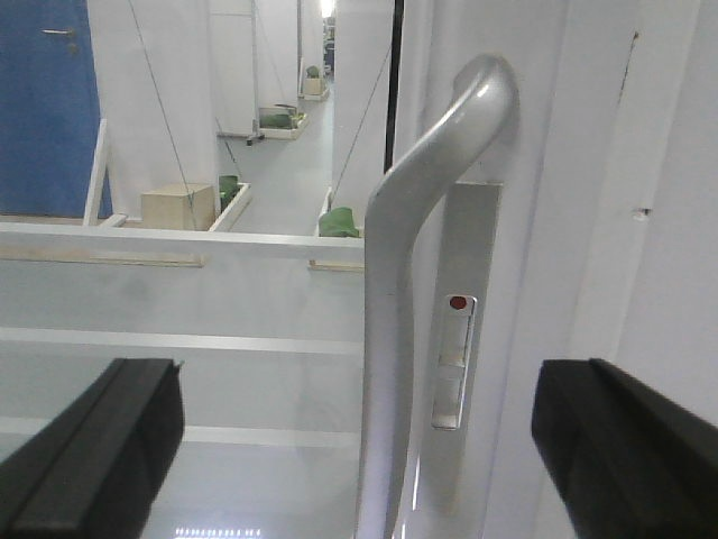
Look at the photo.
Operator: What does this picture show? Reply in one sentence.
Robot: A close view of a door's edge with a curved grey handle and a latch plate, with a corridor containing a cardboard-coloured box and some green items seen beyond it, and two dark gripper fingers at the bottom.
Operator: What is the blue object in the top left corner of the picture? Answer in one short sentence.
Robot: It is a blue door with a metal handle.
Operator: Distance, the point at <387, 336> to the small latch plate at <453, 359>? Measure in centimeters.
Robot: approximately 6.0 cm
Operator: Compute the depth of the surface at <468, 490> in camera coordinates. Measure in centimeters.
Robot: approximately 36.1 cm
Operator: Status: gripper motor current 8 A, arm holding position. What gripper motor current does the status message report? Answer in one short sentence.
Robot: The gripper motor current is 8 A.
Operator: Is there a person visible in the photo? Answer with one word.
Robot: No
Operator: How much more distant from the viewpoint is the small latch plate at <453, 359> than the surface at <691, 51>? Measure in centimeters.
Robot: approximately 6.1 cm
